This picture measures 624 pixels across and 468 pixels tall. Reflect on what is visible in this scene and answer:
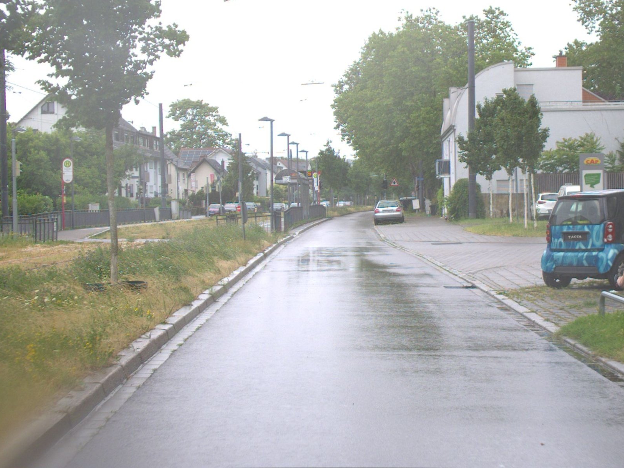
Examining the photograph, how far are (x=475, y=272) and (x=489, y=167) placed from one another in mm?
46602

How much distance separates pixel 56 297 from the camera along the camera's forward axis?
1573cm

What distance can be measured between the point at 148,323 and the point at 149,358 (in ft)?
6.97

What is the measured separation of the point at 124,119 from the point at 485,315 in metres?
5.46

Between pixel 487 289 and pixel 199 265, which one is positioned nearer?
pixel 487 289

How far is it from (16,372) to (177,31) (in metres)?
7.99

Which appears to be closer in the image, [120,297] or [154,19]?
[120,297]

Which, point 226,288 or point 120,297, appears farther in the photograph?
point 226,288

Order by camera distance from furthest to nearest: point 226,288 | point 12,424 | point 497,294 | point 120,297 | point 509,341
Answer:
point 497,294 > point 226,288 > point 120,297 > point 509,341 > point 12,424

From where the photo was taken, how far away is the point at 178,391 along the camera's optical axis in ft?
33.9

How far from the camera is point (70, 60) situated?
17.8 m

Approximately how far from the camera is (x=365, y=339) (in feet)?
47.1

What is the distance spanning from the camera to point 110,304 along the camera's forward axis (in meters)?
14.8

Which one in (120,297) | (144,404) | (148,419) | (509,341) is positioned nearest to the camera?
(148,419)

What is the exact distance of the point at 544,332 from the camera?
15245 millimetres

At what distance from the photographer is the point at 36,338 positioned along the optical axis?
39.2 ft

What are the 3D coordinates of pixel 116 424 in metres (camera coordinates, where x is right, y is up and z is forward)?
(-1.29, -1.25, 8.85)

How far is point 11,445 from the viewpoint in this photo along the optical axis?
24.5 feet

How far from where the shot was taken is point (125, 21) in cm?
1734

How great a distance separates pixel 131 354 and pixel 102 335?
550 millimetres

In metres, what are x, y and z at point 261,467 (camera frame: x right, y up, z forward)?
(-0.29, -1.31, 7.59)

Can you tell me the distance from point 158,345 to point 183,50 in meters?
5.53

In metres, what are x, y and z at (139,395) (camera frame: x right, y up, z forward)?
(-1.30, -1.21, 10.05)
